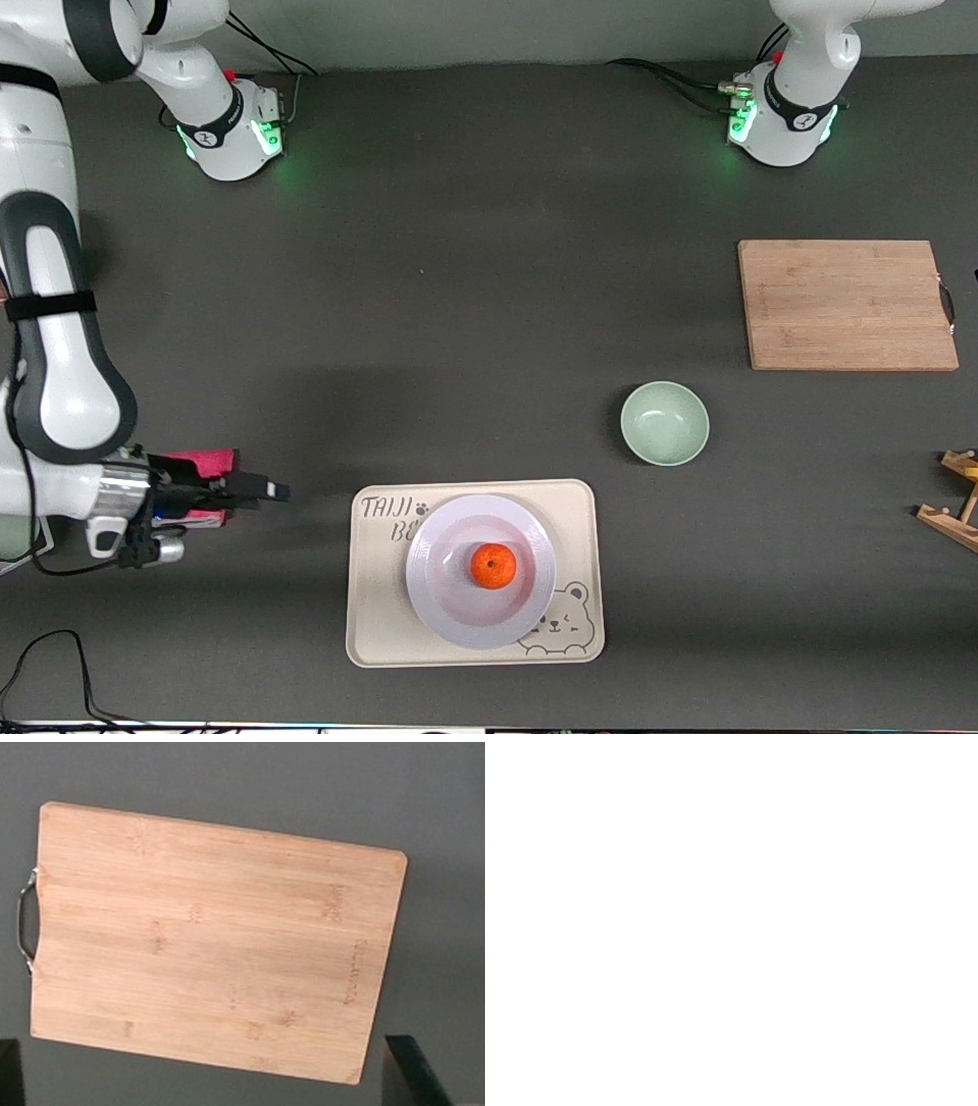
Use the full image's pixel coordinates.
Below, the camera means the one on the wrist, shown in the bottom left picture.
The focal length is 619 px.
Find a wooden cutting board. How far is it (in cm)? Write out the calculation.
Pixel: (215, 941)
Edge pixels: (39, 920), (384, 969)
Apparent size = √((384 − 39)² + (969 − 920)²) = 348 px
Physical size ≈ 32.6 cm
Distance from the camera = focal length × physical size ÷ apparent size = 619 × 32.6 ÷ 348 = 58.0 cm
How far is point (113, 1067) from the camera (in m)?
0.628
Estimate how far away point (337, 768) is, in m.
0.542
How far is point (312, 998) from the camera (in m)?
0.585
